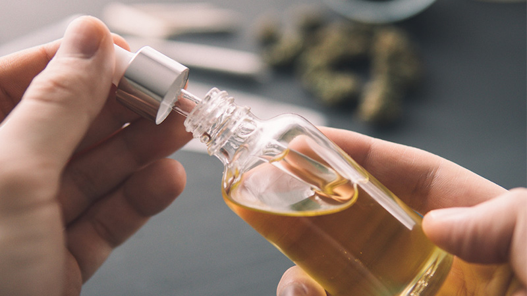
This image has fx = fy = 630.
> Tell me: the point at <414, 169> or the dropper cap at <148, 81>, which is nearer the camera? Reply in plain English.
The dropper cap at <148, 81> is the nearer one.
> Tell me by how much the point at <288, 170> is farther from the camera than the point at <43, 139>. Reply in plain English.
2.2 centimetres, approximately.
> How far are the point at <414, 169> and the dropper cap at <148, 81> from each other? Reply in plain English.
I'd say 8.9 centimetres.
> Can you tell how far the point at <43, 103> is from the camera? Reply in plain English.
Roughly 14.6 centimetres.
